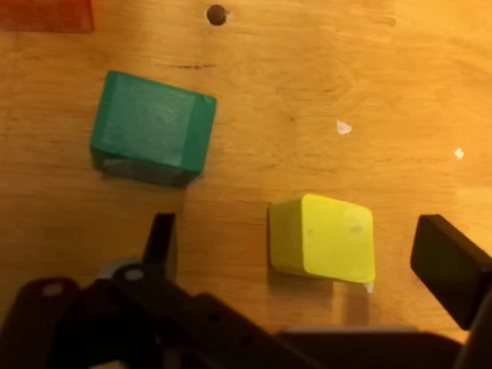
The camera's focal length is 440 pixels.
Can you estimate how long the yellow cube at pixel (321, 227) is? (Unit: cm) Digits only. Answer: 4.2
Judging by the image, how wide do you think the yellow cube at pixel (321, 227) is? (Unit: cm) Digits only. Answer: 2.9
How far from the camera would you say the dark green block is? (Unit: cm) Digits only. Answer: 14.5
